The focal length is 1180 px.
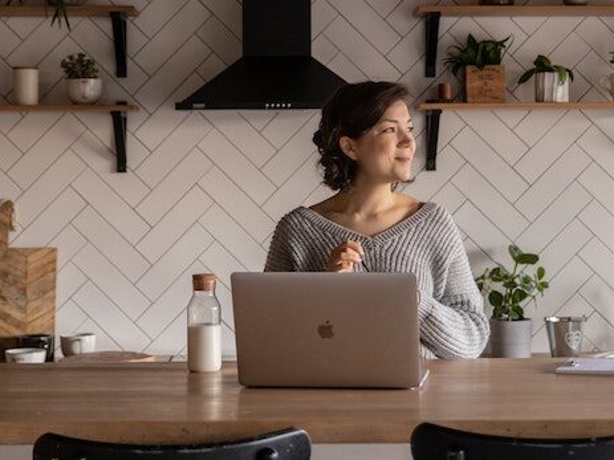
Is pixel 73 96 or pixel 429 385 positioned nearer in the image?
pixel 429 385

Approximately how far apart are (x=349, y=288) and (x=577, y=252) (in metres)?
2.30

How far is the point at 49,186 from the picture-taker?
4.21 m

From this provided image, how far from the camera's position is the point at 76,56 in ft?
13.8

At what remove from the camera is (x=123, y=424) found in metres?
1.88

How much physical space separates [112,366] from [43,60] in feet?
6.48

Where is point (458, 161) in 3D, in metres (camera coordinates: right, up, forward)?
(0.54, 0.25, 4.21)

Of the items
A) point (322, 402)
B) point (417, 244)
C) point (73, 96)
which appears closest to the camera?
point (322, 402)

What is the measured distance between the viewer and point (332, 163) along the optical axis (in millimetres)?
2976

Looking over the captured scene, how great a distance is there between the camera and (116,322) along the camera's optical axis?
13.8ft

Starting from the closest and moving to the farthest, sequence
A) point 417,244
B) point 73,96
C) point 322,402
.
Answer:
point 322,402
point 417,244
point 73,96

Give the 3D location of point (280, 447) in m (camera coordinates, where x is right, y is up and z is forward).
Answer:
(-0.04, -0.32, 1.76)

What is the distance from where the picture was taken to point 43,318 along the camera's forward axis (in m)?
4.18

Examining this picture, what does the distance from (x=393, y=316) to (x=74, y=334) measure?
2.29m

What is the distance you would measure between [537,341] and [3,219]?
194cm

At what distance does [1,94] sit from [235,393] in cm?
239

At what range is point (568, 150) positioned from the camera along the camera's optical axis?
13.8 feet

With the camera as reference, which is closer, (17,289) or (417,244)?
(417,244)

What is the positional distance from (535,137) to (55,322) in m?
1.83

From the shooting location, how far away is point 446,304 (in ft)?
9.31

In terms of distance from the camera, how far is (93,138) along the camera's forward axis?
4.20 meters

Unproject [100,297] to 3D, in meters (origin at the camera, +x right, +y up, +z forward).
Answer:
(-0.74, -0.24, 4.21)
